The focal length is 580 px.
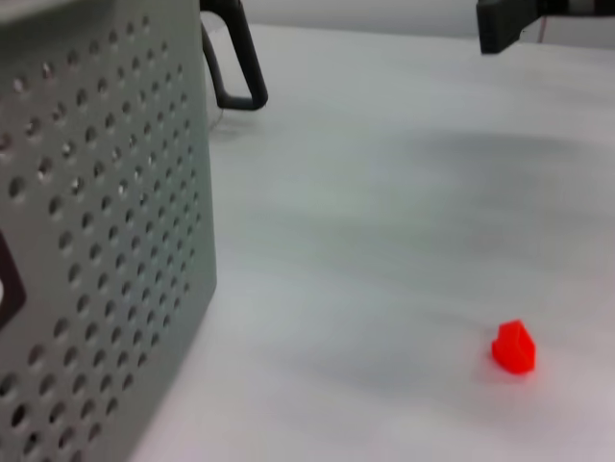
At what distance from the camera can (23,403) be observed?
140 millimetres

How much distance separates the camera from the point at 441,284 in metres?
0.29

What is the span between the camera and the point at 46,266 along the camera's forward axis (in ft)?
0.47

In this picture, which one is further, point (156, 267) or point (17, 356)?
point (156, 267)

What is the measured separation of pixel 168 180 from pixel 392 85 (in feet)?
1.30

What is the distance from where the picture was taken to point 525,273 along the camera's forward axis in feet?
0.99

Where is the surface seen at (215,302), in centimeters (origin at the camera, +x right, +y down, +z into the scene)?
(-4.2, 3.3, 28.5)

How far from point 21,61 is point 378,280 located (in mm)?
207

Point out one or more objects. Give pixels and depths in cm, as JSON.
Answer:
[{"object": "red block", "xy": [514, 347], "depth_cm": 24.1}]

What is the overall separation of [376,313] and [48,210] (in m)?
0.17

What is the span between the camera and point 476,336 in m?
0.26

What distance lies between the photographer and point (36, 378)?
14.4cm

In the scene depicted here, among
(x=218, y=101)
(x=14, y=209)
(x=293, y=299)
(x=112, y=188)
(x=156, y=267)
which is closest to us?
(x=14, y=209)

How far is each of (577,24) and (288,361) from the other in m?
0.63

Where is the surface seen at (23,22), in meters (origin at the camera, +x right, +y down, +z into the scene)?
(-0.058, -0.045, 0.124)

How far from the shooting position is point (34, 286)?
0.456 ft

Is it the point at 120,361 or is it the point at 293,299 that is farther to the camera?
the point at 293,299

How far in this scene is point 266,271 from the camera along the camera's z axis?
1.002 feet
